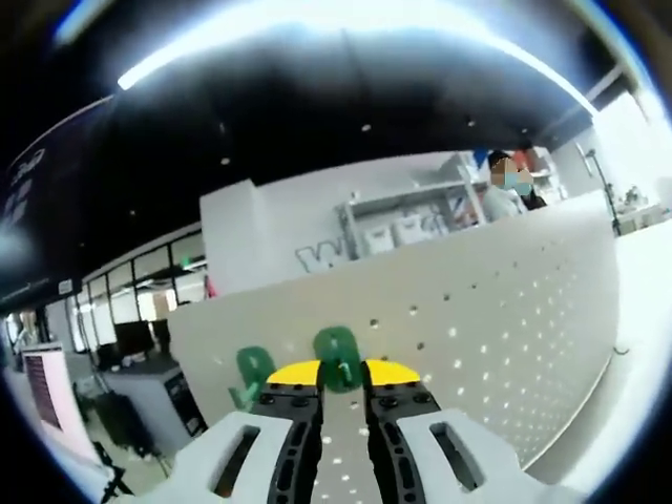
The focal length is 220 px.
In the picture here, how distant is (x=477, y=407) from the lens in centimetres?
12.5

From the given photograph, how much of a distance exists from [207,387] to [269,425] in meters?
0.100

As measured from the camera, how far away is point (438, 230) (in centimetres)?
277.1

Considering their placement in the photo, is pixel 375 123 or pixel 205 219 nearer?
pixel 375 123

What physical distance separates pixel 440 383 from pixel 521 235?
0.458 ft

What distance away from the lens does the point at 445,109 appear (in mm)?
2048

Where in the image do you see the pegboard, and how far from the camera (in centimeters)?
(504,336), 13.4 centimeters

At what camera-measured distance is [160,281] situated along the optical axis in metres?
2.843

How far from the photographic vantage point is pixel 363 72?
1.495 m

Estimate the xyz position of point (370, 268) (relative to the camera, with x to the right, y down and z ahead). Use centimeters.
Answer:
(1.8, 0.7, 13.2)

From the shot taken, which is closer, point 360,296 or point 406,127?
point 360,296

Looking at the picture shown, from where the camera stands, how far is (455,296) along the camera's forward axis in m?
0.134

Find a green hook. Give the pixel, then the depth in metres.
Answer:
[337,357], 0.119 metres

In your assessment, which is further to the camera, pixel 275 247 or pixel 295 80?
pixel 275 247

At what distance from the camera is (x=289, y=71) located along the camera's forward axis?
1.327 metres

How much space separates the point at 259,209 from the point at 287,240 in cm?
52.1

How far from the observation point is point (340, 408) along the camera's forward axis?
0.393 ft

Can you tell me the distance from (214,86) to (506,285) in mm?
2085

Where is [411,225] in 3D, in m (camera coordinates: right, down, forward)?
(0.696, -0.303, 2.084)
